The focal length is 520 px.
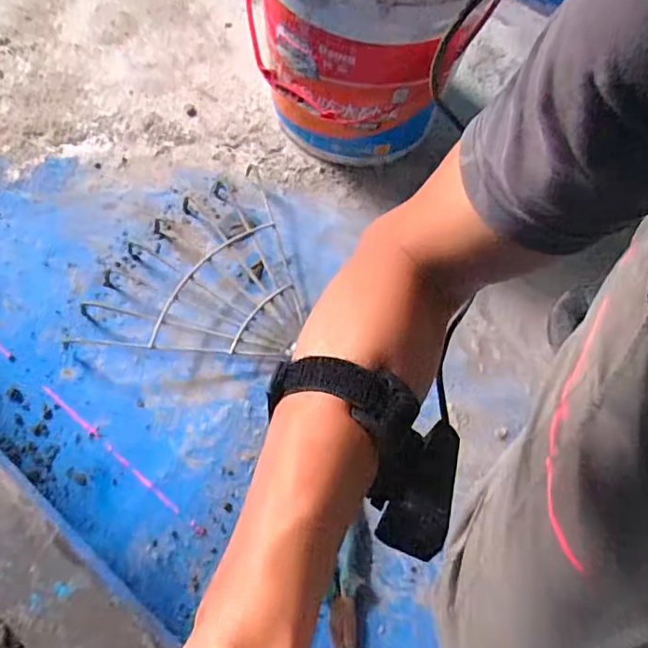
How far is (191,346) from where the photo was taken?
25.71 inches

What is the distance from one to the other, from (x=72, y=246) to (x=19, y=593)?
459 millimetres

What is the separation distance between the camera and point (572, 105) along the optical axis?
19.7 cm

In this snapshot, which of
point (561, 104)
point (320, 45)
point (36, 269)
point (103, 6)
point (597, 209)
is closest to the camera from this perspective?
point (561, 104)

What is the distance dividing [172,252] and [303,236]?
0.615ft

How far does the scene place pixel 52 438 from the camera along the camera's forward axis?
2.088 ft

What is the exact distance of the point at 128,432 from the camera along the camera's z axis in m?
0.643

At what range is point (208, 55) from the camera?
0.873 meters

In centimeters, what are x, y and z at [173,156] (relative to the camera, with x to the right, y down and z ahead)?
(-23.9, -26.7, 79.7)

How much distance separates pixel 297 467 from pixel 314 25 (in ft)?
1.705

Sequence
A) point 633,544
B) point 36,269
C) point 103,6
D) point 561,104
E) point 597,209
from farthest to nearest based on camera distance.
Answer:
point 103,6 → point 36,269 → point 633,544 → point 597,209 → point 561,104

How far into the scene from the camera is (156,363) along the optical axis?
2.202 feet

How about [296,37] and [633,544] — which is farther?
[296,37]

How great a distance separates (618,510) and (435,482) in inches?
9.90

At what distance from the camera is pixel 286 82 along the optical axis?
67.5 cm

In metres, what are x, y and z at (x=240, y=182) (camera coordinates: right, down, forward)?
(-0.129, -0.220, 0.782)

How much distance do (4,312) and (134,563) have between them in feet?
1.161

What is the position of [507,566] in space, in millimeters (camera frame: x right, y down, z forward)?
(161, 208, 486)

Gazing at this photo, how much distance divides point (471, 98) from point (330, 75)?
1.304 ft

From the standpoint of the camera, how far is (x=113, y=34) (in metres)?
0.867

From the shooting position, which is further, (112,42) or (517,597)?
(112,42)

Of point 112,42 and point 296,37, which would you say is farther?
point 112,42

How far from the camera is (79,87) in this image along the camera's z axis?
831 millimetres
